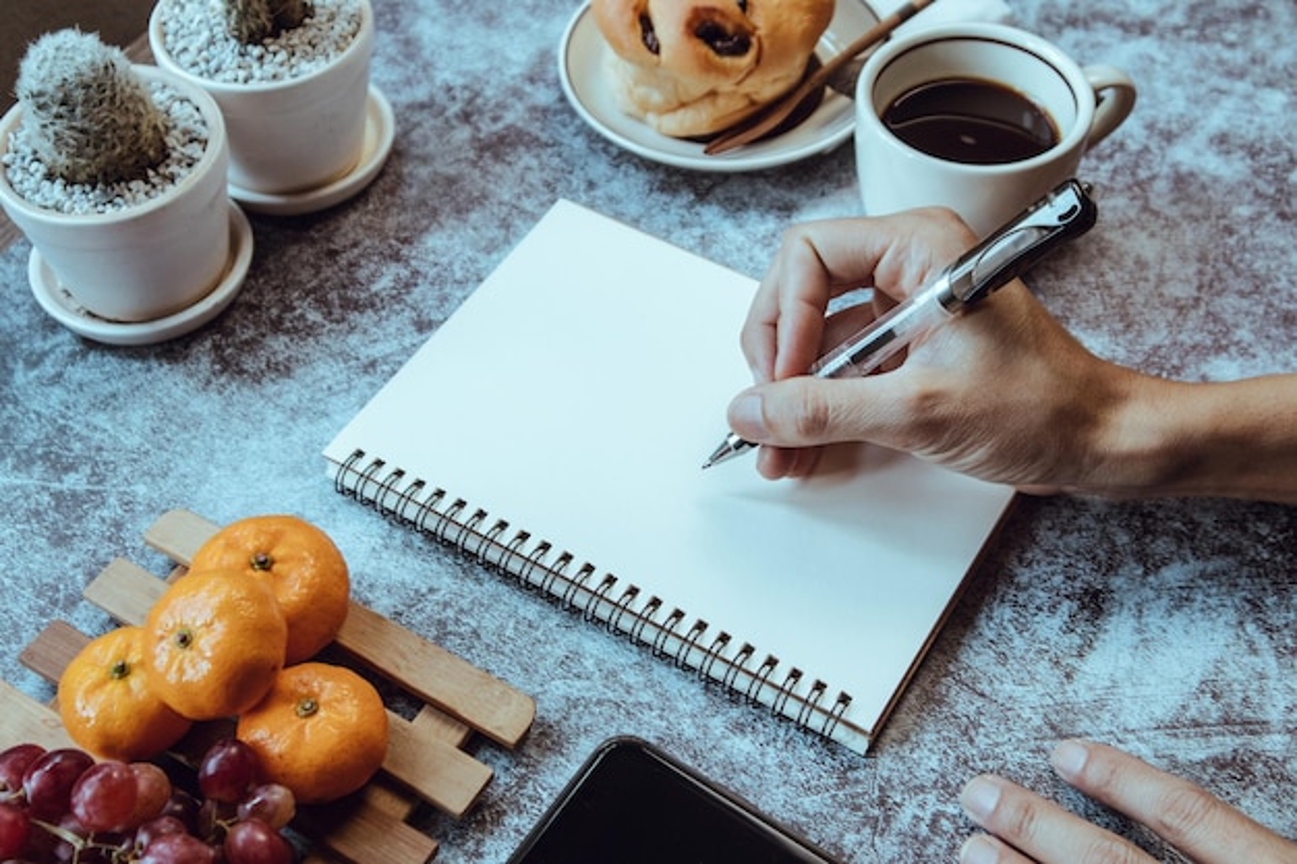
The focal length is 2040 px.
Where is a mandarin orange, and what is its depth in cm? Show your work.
Pixel: (286, 574)
Edges: (233, 523), (340, 624)
Size in the image = √((340 - 233)² + (624 - 523)²) = 147 px
Physical size ≈ 4.8 cm
Distance = focal length × physical size / size in the image = 2040 × 4.8 / 147 = 66.6 cm
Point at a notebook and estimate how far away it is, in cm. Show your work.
Pixel: (630, 487)
Edges: (425, 344), (929, 643)
Size in the image = √((929 - 425)² + (643 - 344)²) = 586 px
Physical size ≈ 20.6 cm
Distance = focal length × physical size / size in the image = 2040 × 20.6 / 586 = 71.7 cm
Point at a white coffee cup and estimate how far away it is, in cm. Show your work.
Pixel: (1005, 69)
Edges: (856, 146), (1134, 88)
Size in the image = √((1134 - 856)² + (146 - 88)²) = 284 px
Physical size ≈ 10.8 cm
Distance = focal length × physical size / size in the image = 2040 × 10.8 / 284 = 77.6 cm
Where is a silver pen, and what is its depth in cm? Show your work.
Pixel: (952, 289)
Edges: (703, 467), (1088, 197)
Size in the image = √((1088 - 703)² + (467 - 197)²) = 470 px
Physical size ≈ 15.2 cm
Distance = focal length × physical size / size in the image = 2040 × 15.2 / 470 = 66.0 cm
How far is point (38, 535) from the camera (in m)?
0.715
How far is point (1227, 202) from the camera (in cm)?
83.0
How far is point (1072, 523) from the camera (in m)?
0.720
